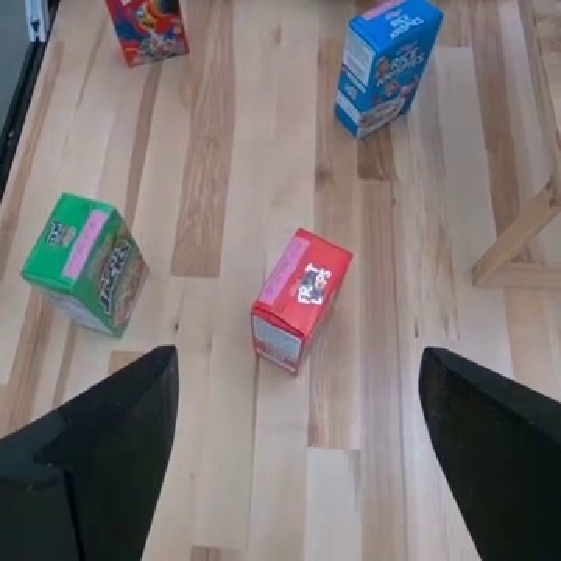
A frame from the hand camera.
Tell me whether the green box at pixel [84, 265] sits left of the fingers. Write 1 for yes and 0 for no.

1

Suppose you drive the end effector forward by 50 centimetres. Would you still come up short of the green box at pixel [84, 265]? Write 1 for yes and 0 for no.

0

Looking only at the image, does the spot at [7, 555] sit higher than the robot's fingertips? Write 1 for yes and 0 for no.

0

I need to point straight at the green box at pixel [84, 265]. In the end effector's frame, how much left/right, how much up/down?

13.2 centimetres to the left, 5.7 centimetres down

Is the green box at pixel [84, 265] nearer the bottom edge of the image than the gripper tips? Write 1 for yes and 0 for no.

0

